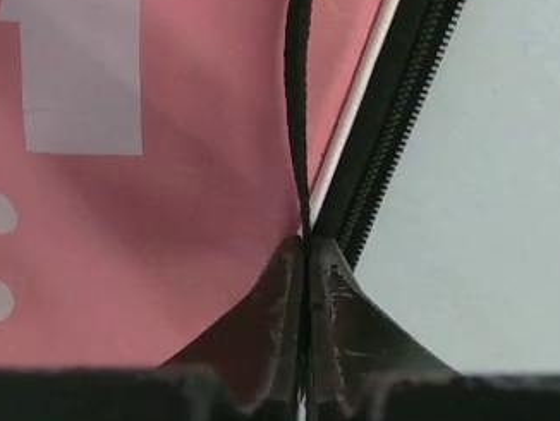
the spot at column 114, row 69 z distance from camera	14 cm.
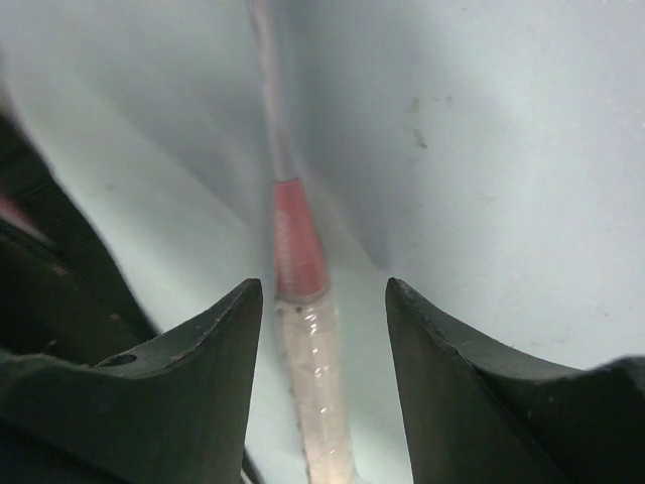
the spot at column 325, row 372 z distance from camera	17 cm.
